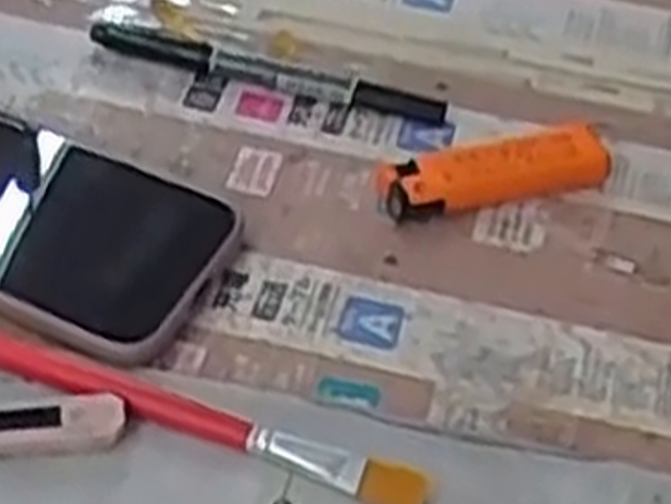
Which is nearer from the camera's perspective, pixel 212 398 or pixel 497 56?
pixel 212 398

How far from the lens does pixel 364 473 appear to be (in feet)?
1.419

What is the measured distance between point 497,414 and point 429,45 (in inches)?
7.44

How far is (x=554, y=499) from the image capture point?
1.429 ft

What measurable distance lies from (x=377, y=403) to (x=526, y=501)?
0.055m

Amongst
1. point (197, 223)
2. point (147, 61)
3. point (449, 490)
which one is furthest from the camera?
point (147, 61)

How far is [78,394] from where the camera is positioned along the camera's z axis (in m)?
0.443

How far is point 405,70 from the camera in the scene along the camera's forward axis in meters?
0.582

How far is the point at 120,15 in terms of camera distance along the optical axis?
1.936ft

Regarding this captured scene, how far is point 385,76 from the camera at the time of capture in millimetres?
584

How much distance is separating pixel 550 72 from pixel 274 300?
0.550 ft

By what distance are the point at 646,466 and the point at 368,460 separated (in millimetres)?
85

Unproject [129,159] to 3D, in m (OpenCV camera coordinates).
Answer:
(-0.075, -0.034, 0.530)

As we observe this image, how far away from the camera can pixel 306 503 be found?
43.1 cm

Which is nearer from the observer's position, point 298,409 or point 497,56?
point 298,409

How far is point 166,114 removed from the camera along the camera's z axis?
55.5 cm

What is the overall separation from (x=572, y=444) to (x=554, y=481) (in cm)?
1.7

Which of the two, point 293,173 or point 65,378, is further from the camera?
point 293,173

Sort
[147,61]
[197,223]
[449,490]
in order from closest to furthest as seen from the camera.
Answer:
[449,490], [197,223], [147,61]

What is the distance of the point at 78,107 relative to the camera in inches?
21.89

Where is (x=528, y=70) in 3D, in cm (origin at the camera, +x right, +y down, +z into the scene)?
(7.6, -7.1, 58.8)

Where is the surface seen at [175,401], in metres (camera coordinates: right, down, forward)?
(-0.049, 0.046, 0.445)

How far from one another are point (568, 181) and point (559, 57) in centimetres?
7.7
